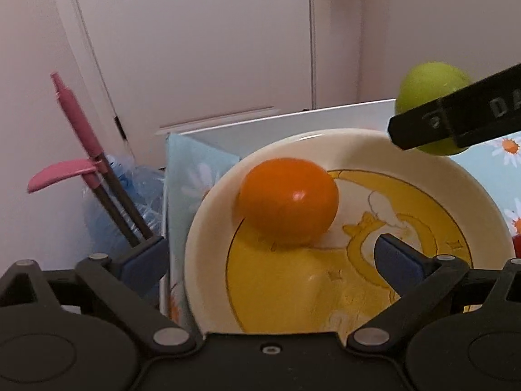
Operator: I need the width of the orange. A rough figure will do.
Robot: 6 centimetres.
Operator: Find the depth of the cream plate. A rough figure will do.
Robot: 20 centimetres.
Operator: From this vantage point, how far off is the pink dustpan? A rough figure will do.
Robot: 36 centimetres.
